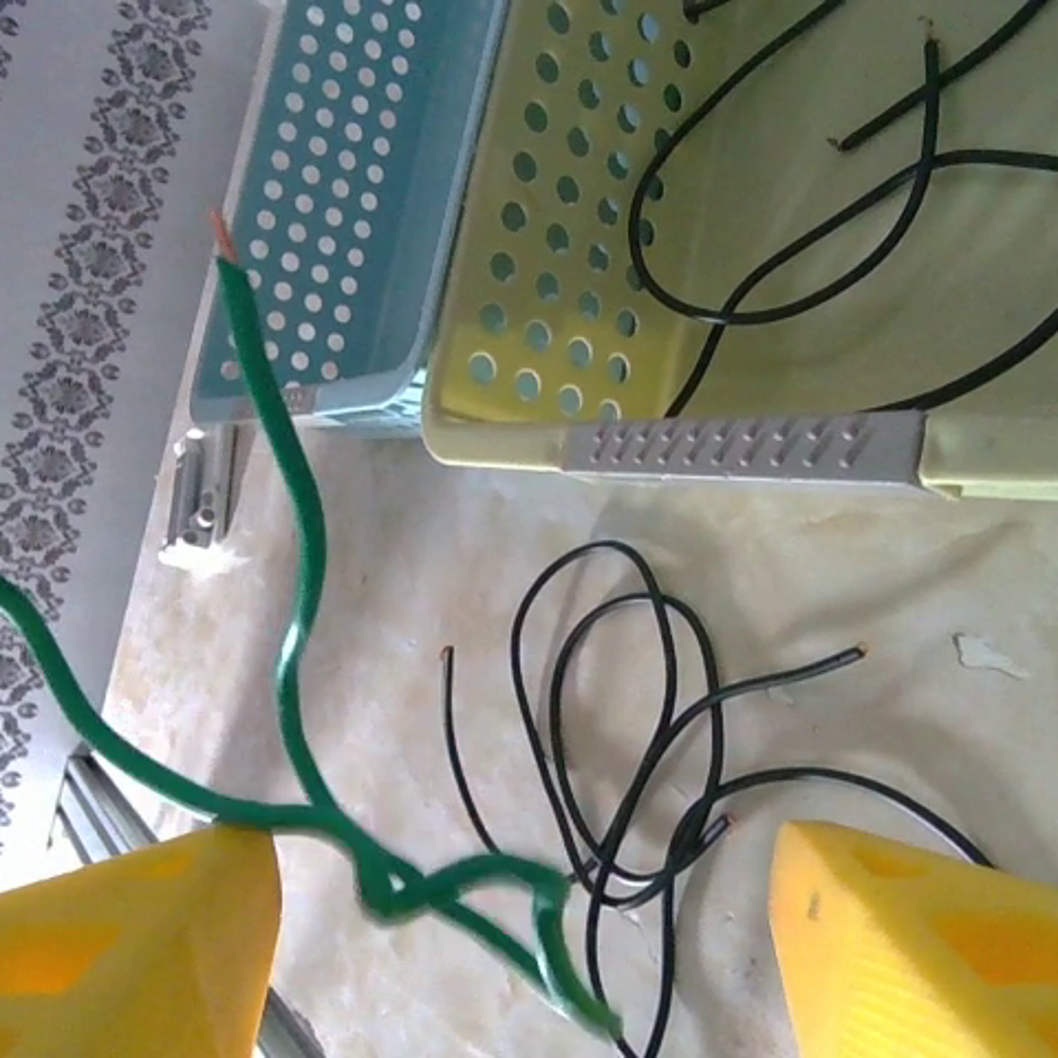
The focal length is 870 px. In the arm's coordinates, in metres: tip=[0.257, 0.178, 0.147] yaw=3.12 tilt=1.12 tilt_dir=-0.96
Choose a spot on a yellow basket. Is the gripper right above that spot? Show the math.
Yellow basket: pixel (552, 340)
Where the gripper would land: (1038, 860)
Offset right in the picture ≈ -0.084 m
Offset up in the picture ≈ 0.143 m
Picture right, in the arm's axes = (cos(yaw), sin(yaw)) = (cos(3.12), sin(3.12)) = (-1.000, 0.022)
Picture up, in the arm's axes = (-sin(yaw), cos(yaw)) = (-0.022, -1.000)
Move = offset right × picture right + offset up × picture up = -0.084 × (-1.000, 0.022) + 0.143 × (-0.022, -1.000) = (0.081, -0.145) m
Target = tip + move = (0.257, 0.178) + (0.081, -0.145) = (0.338, 0.033) m
Length of the move = √(0.081² + (-0.145)²) = 0.166 m
Lined up (within 0.02 m)? 0.166 ≥ 0.02, so no
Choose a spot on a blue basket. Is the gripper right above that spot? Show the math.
Blue basket: pixel (371, 87)
Where the gripper would land: (1038, 860)
Offset right in the picture ≈ -0.219 m
Offset up in the picture ≈ 0.363 m
Picture right, in the arm's axes = (cos(yaw), sin(yaw)) = (cos(3.12), sin(3.12)) = (-1.000, 0.022)
Picture up, in the arm's axes = (-sin(yaw), cos(yaw)) = (-0.022, -1.000)
Move = offset right × picture right + offset up × picture up = -0.219 × (-1.000, 0.022) + 0.363 × (-0.022, -1.000) = (0.211, -0.368) m
Target = tip + move = (0.257, 0.178) + (0.211, -0.368) = (0.468, -0.190) m
Length of the move = √(0.211² + (-0.368)²) = 0.424 m
Lined up (within 0.02 m)? 0.424 ≥ 0.02, so no
